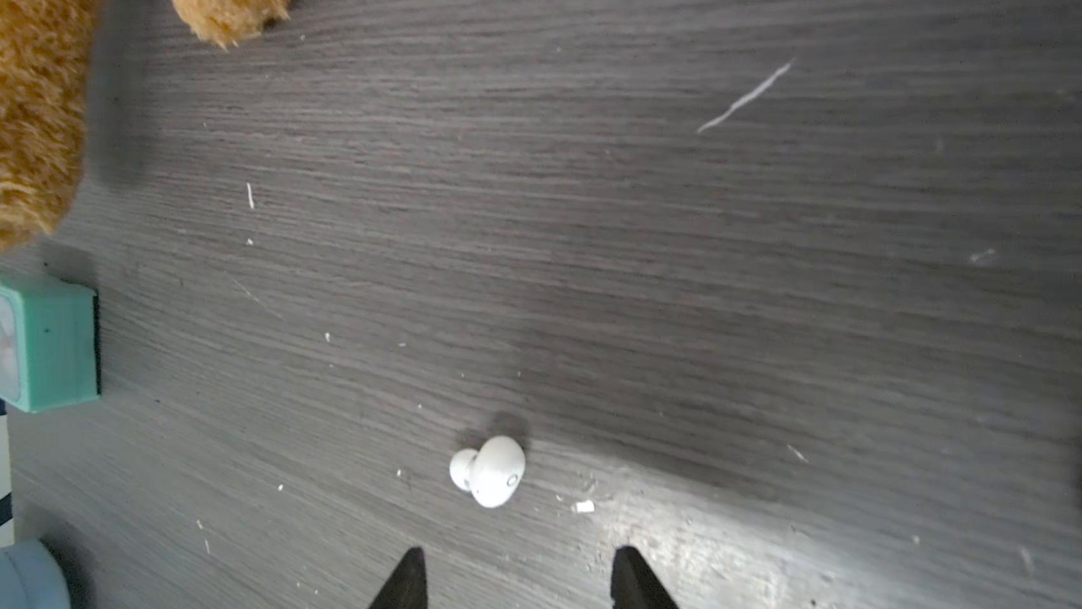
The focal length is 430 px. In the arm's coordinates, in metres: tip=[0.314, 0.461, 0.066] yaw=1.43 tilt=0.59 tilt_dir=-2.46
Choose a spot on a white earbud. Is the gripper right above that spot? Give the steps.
White earbud: pixel (488, 469)
Spot straight below the gripper: (584, 483)
Error right in the image ~ -0.026 m
Error up in the image ~ 0.004 m
Image right, in the arm's axes = (cos(yaw), sin(yaw)) = (cos(1.43), sin(1.43)) = (0.140, 0.990)
Image up, in the arm's axes = (-sin(yaw), cos(yaw)) = (-0.990, 0.140)
Move = error right * image right + error up * image up = -0.026 * (0.140, 0.990) + 0.004 * (-0.990, 0.140) = (-0.008, -0.025) m
Target = tip + move = (0.314, 0.461) + (-0.008, -0.025) = (0.306, 0.436) m
Distance to move = sqrt((-0.008)**2 + (-0.025)**2) = 0.026 m
Lined up (within 0.02 m)? 0.026 >= 0.02, so no
